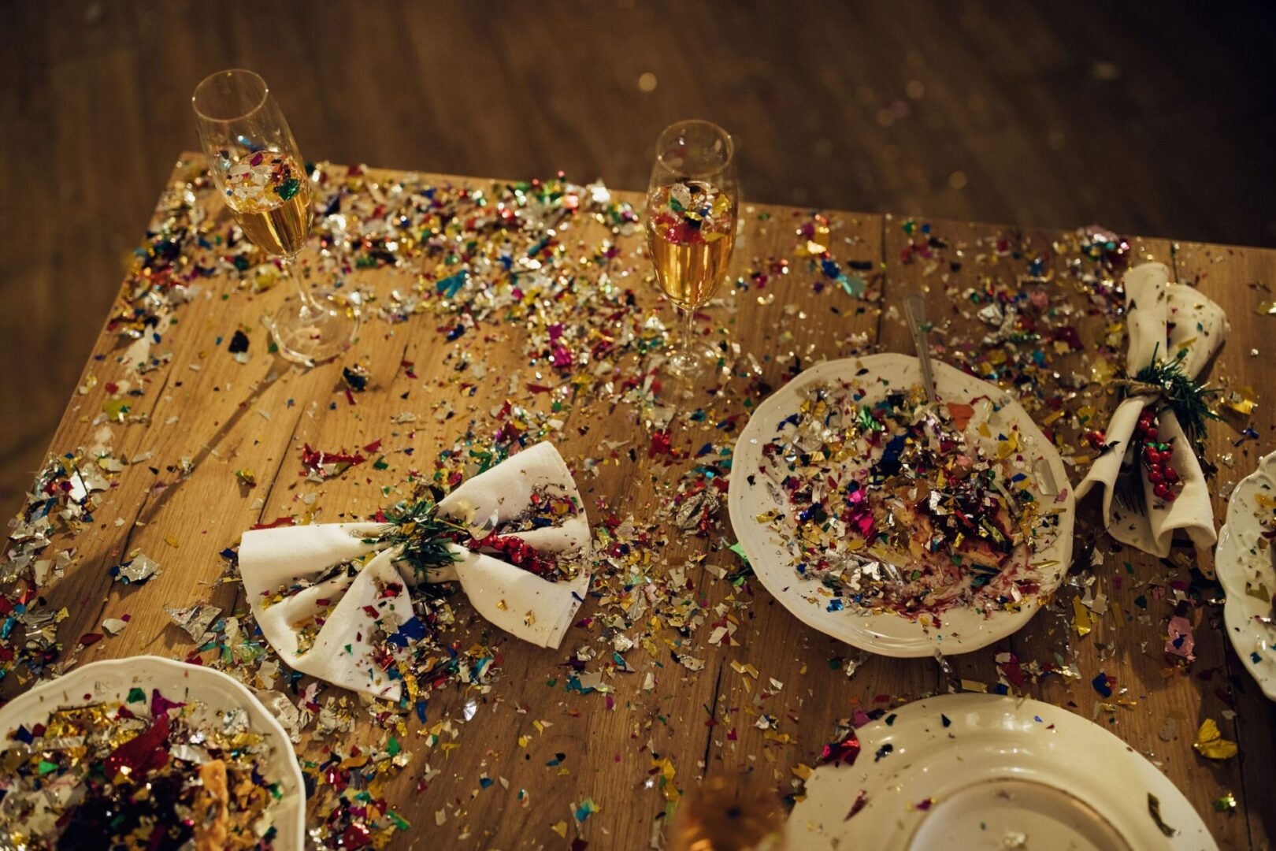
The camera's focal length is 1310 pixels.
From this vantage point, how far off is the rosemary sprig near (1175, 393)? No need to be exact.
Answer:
~86 centimetres
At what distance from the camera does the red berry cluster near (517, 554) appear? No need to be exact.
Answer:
~82 centimetres
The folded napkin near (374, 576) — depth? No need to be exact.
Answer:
~81 centimetres
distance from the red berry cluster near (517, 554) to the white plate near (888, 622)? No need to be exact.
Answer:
~23 centimetres
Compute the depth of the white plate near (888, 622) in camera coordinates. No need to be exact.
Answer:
~78 centimetres
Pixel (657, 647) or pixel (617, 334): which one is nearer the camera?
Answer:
Pixel (657, 647)
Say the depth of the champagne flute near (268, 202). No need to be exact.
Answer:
~88 centimetres
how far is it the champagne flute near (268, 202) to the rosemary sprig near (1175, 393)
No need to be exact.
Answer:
~62 centimetres
